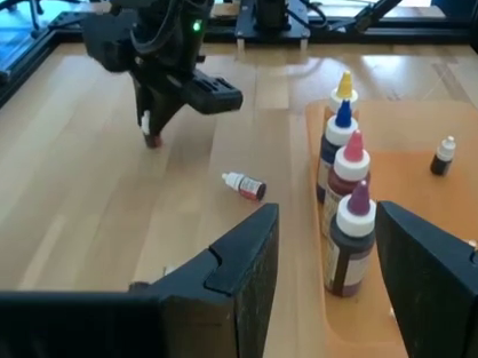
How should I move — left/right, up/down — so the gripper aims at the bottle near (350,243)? 0.032 m right, 0.089 m down
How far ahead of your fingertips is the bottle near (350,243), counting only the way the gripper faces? around 0.126 m
